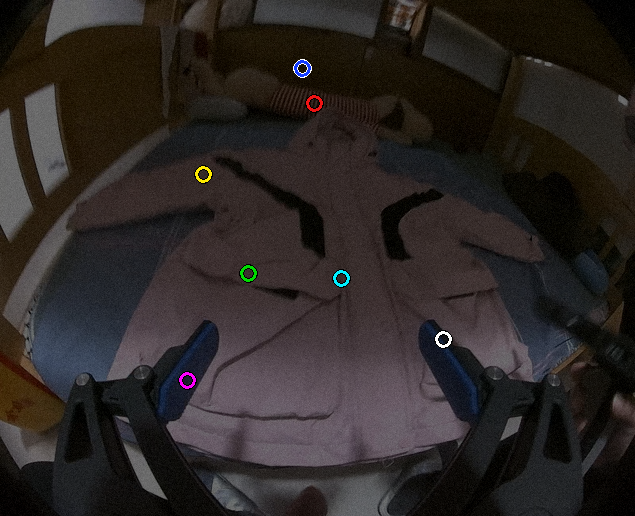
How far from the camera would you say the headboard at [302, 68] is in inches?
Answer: I'd say 41.7 in.
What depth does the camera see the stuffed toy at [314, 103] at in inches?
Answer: It's 37.8 in away.
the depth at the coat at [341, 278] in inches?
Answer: It's roughly 13.4 in from the lens.
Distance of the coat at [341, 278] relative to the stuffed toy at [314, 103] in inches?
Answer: Approximately 37.5 in.
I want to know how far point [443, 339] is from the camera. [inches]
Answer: Its depth is about 3.5 in.
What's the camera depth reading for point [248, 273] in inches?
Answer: 11.4 in.
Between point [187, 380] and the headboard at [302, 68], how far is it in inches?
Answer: Roughly 57.6 in in a straight line.
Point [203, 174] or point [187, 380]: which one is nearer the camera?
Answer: Point [187, 380], by the look of it.
